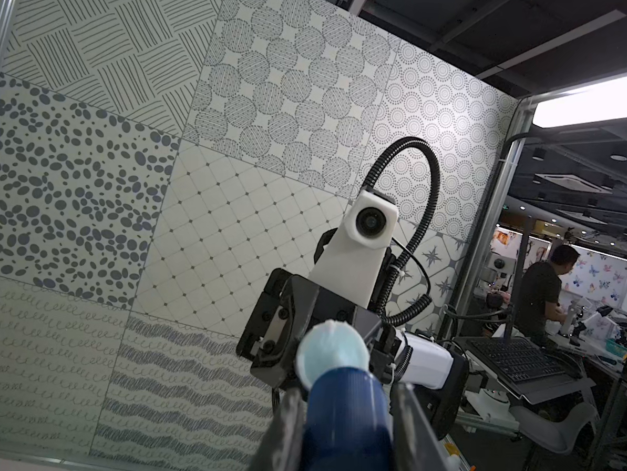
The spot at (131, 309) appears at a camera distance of 76 cm.
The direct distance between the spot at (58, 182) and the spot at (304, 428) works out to 79 cm.
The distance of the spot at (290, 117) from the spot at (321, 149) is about 9 cm.
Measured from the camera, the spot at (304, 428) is 10 cm away.
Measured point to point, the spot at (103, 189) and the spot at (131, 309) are 23 cm apart.
